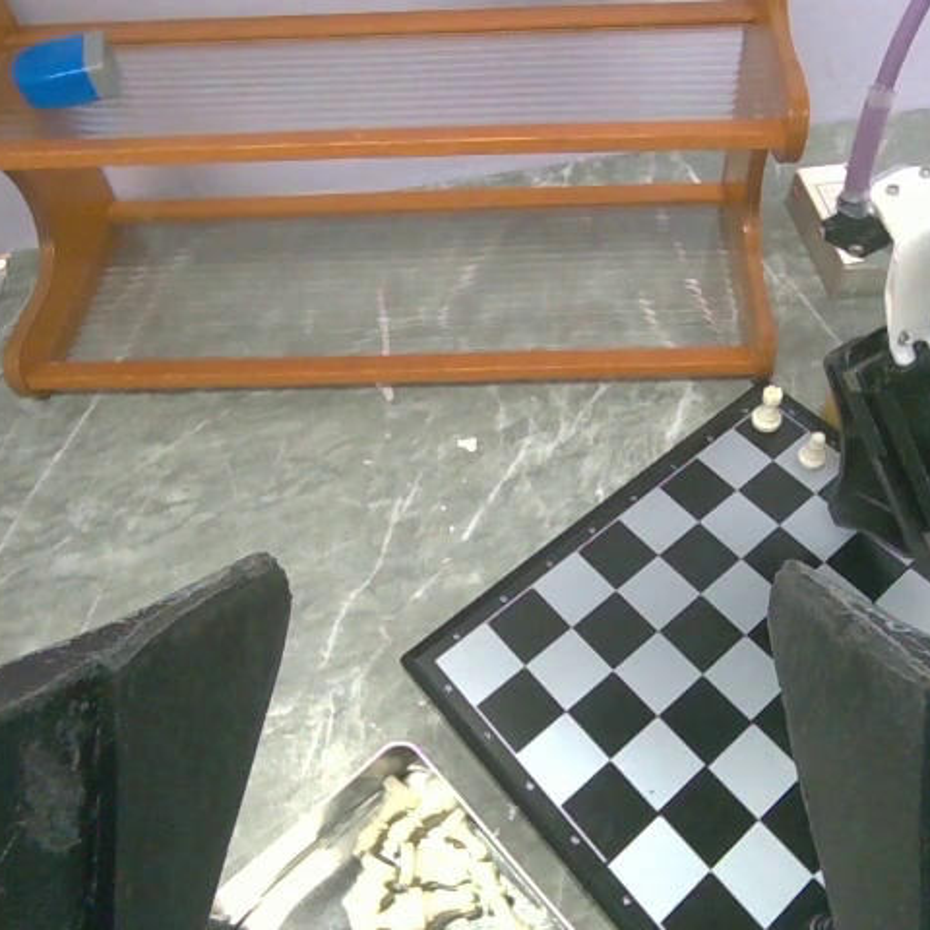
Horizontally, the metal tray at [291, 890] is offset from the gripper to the left.
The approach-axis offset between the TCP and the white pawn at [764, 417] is 0.261 meters.
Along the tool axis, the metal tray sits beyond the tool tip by 0.009 meters.
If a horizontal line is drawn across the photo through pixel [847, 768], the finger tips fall above it.
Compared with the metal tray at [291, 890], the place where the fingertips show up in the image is higher.
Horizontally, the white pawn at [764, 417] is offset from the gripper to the right.
